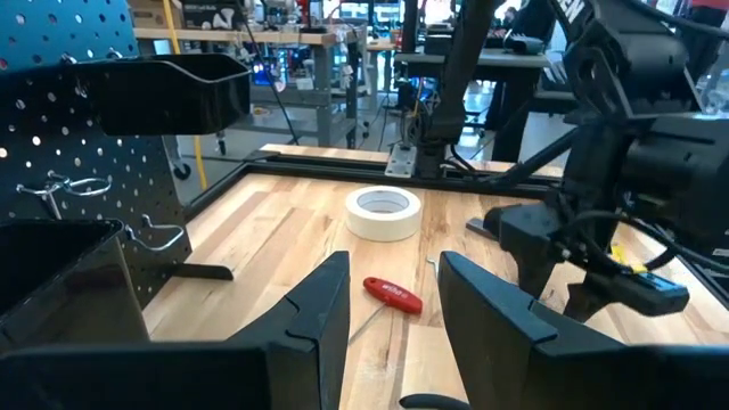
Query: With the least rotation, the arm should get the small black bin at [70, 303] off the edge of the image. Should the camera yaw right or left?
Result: right
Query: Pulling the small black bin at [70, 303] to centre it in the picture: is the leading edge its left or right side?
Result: right
